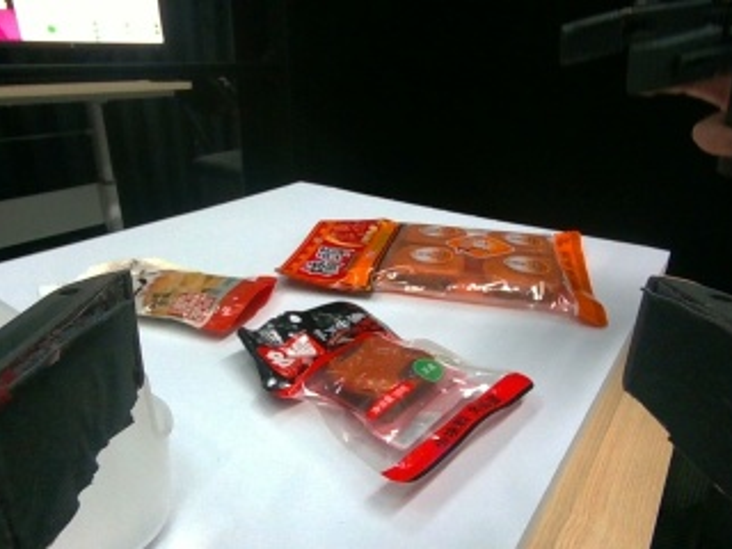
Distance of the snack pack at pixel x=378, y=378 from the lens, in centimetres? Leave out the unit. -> 27.0
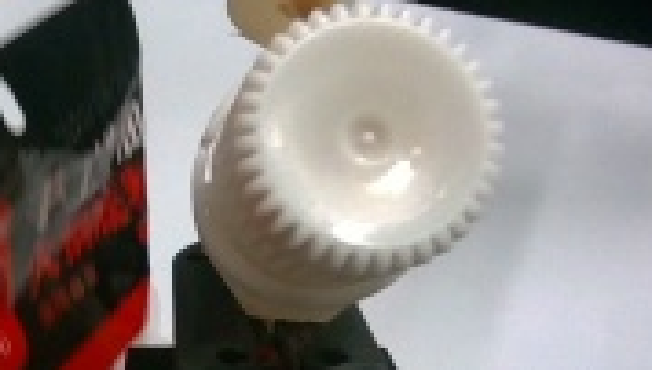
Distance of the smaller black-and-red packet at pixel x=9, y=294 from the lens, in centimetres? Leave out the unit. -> 12.3
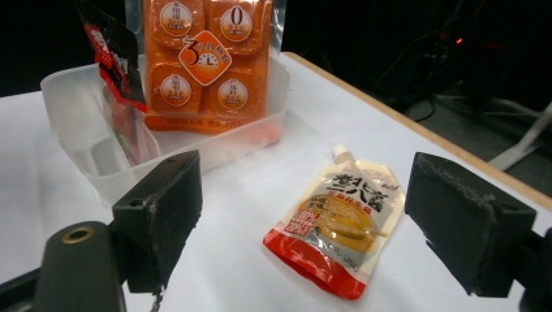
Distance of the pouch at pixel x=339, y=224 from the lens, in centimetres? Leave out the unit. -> 25.5
